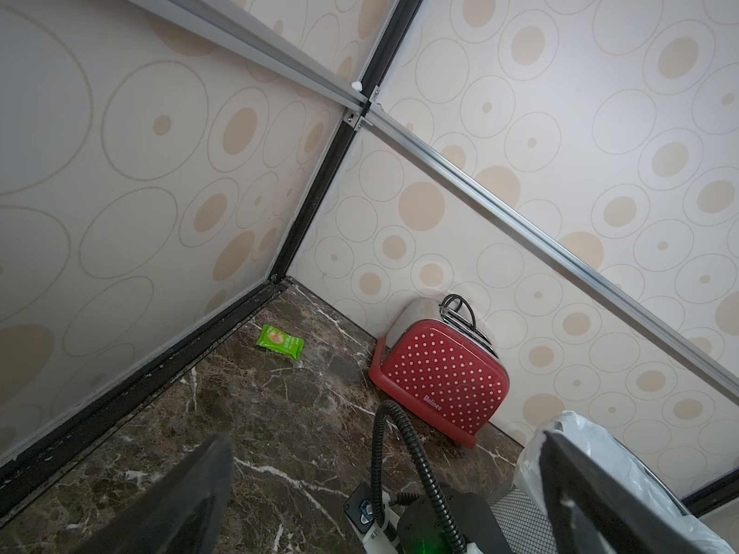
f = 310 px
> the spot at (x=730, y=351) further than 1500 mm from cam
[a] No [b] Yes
a
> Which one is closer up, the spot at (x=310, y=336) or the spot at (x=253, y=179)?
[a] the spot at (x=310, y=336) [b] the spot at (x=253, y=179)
b
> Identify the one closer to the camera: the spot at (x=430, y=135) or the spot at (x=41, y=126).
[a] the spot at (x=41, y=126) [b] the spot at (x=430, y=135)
a
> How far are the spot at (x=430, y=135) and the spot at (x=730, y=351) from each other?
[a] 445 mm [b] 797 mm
b
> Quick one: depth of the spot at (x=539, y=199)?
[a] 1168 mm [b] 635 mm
b
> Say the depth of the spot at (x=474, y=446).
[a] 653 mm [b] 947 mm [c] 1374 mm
a
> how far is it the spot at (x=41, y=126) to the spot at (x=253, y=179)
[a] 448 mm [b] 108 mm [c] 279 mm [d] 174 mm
c
